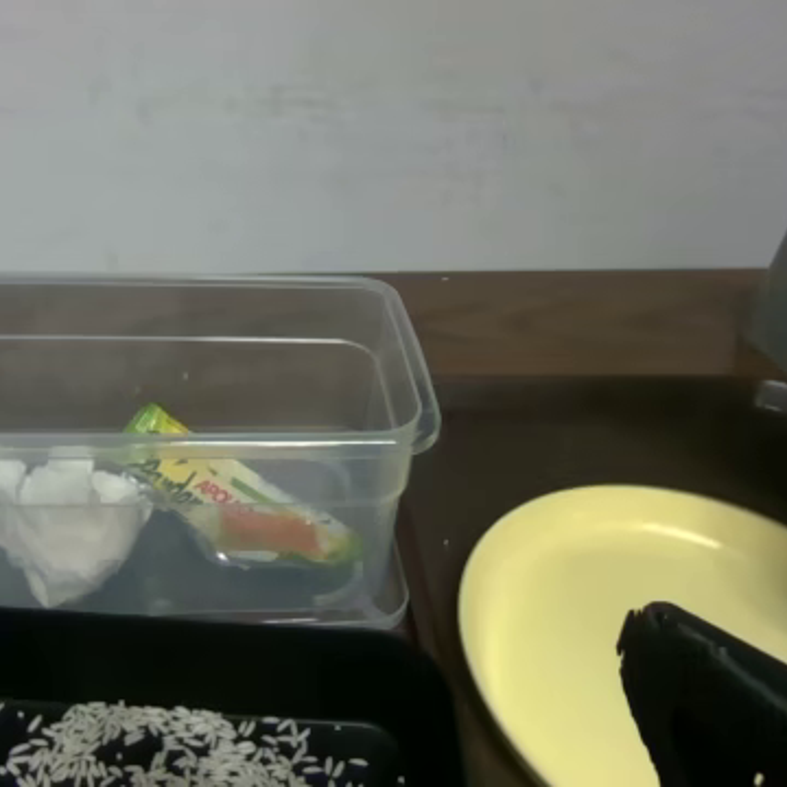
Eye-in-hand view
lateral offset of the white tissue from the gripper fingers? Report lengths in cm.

8.5 cm left, approximately.

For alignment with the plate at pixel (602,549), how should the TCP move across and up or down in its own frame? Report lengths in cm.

Move 14.5 cm right and 14.2 cm down.

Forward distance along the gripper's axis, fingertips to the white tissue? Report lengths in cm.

14.2 cm.

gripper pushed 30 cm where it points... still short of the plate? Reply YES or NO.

NO.

